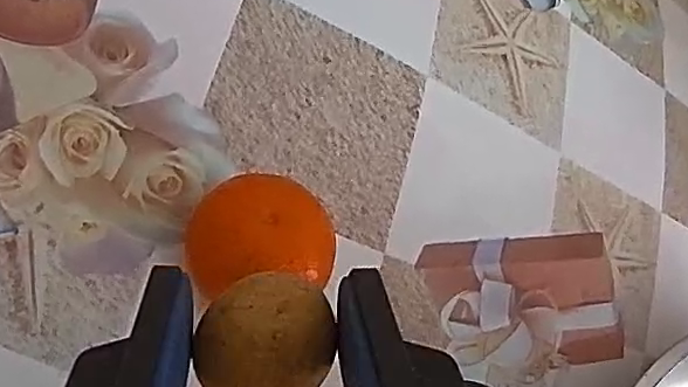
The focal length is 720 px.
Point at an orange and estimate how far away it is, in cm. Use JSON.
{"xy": [259, 221], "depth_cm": 16.3}
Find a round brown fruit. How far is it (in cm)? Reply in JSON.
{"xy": [266, 337], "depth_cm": 11.3}
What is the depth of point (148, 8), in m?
0.20
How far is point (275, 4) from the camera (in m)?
0.21
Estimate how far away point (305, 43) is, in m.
0.21
